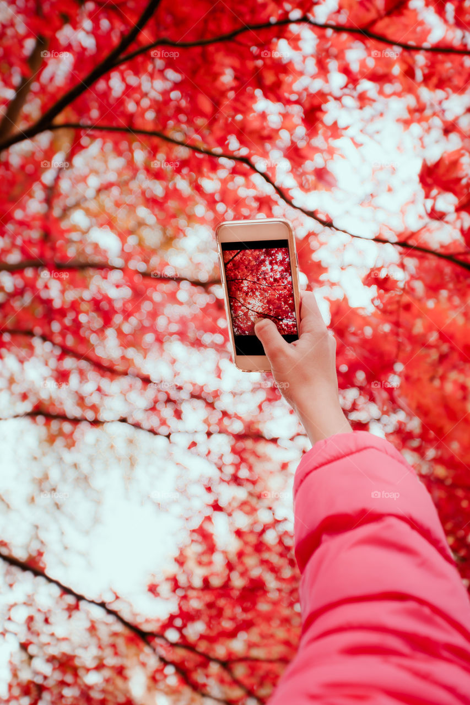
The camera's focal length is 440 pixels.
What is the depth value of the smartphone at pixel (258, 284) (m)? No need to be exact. approximately 0.41 metres
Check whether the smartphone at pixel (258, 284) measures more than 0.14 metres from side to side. no
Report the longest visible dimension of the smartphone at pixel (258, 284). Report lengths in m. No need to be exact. approximately 0.14 metres
